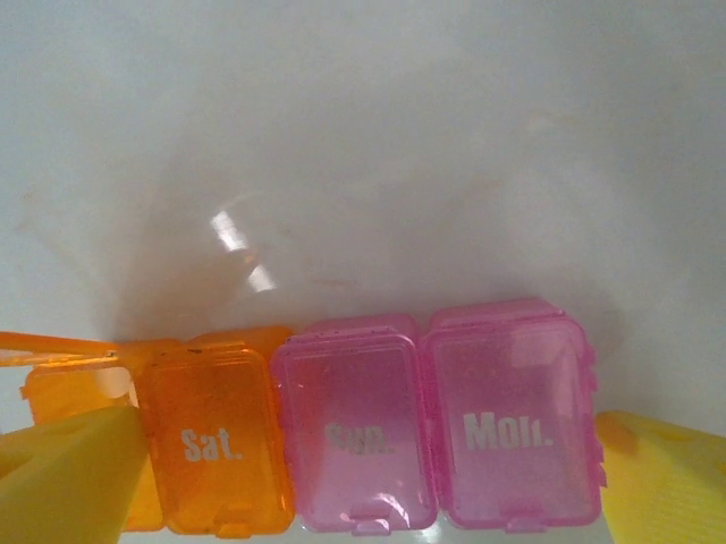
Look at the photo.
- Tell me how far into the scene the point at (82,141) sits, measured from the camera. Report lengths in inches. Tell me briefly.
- 4.3 inches or so.
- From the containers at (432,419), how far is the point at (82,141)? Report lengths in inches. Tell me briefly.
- Looks like 4.1 inches.
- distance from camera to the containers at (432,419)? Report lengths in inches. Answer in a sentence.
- It's roughly 3.4 inches from the lens.
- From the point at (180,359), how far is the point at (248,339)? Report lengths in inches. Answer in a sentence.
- That's roughly 0.6 inches.
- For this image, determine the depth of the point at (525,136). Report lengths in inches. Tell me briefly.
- 3.6 inches or so.
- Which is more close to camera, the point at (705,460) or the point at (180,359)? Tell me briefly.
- Going with the point at (705,460).
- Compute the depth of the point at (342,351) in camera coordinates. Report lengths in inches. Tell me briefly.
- Maybe 3.4 inches.
